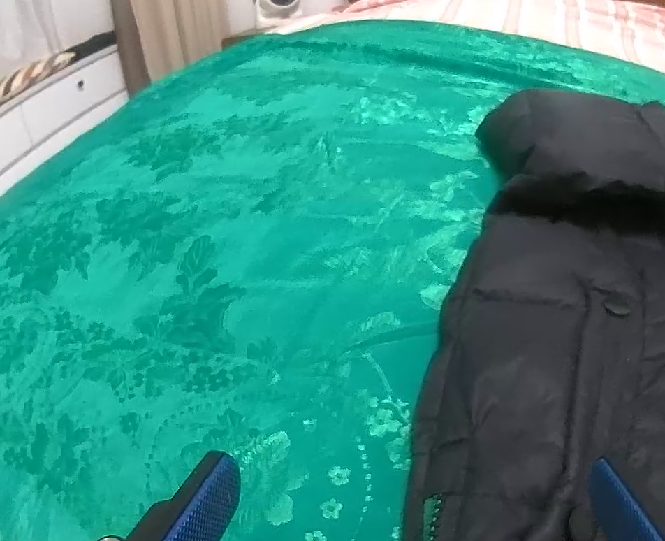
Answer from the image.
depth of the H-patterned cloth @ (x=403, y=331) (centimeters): no H-patterned cloth in this image
real distance the spot at pixel (x=126, y=97) to the spot at pixel (x=411, y=160) (centimeters): 216.3
the bedspread @ (x=172, y=263) z distance from camera (centimeters): 30.4
